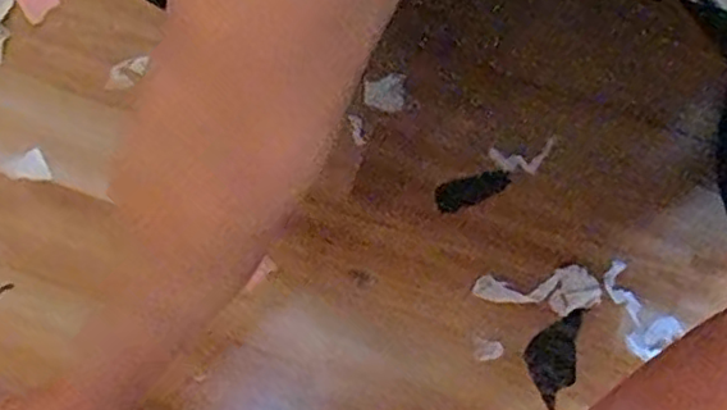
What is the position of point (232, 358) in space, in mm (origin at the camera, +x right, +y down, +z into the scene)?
(-104, 121, 597)

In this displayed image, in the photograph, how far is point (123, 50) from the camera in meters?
0.654

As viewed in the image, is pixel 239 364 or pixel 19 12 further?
pixel 19 12

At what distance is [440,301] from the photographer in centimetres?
61.8

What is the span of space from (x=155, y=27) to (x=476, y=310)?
1.211 ft

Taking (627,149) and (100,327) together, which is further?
(627,149)

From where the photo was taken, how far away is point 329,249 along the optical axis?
24.52 inches

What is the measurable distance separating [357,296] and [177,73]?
12.97 inches

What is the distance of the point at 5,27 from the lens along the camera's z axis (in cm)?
66.4

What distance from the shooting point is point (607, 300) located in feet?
2.036

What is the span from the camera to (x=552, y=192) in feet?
2.127

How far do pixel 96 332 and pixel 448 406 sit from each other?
27.8 centimetres

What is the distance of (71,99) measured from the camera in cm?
64.4

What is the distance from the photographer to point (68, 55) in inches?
25.85

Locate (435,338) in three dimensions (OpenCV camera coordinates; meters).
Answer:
(0.059, 0.109, 0.611)

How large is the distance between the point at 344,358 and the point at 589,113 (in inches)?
11.81

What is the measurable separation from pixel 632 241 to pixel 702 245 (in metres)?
0.057

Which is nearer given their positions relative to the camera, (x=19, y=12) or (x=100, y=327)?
(x=100, y=327)

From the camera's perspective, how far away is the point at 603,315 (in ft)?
2.027

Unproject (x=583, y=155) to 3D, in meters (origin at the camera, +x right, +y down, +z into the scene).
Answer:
(0.191, -0.043, 0.654)

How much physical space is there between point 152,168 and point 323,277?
0.165 metres
